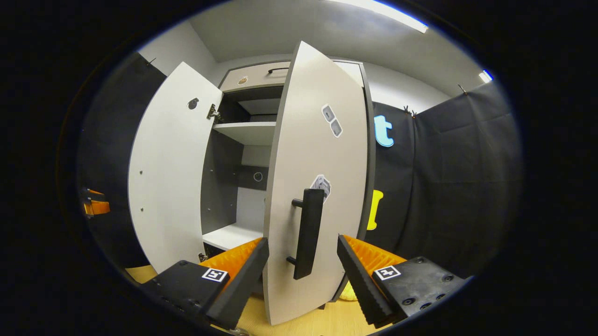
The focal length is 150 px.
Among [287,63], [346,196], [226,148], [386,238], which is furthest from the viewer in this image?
[386,238]

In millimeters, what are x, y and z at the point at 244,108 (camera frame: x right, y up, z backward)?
(-257, 335, -606)

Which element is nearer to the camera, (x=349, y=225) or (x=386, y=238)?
(x=349, y=225)

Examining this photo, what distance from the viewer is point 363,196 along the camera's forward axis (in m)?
0.331

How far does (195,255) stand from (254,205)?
14.96 inches

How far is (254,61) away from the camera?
1265mm

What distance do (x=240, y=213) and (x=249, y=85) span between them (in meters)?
0.634

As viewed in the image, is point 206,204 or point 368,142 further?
point 206,204

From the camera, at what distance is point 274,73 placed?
1.323 ft

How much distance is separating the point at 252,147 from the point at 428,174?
3.672 ft

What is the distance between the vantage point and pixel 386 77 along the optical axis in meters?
1.004

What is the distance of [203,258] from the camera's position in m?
0.373

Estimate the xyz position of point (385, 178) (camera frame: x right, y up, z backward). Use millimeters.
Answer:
(571, -52, -873)

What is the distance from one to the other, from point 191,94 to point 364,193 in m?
0.563

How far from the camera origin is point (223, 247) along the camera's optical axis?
0.383 meters

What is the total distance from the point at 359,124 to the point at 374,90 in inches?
42.27

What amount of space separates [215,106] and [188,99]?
123 mm

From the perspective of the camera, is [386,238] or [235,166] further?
[386,238]

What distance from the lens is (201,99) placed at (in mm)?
332

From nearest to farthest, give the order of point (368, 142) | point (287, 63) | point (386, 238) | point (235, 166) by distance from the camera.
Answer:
point (368, 142)
point (287, 63)
point (235, 166)
point (386, 238)

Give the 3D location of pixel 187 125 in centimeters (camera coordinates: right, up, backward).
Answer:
(-31.5, 14.8, -31.3)

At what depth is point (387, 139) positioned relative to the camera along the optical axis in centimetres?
88.2

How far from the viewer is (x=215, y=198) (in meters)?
0.499
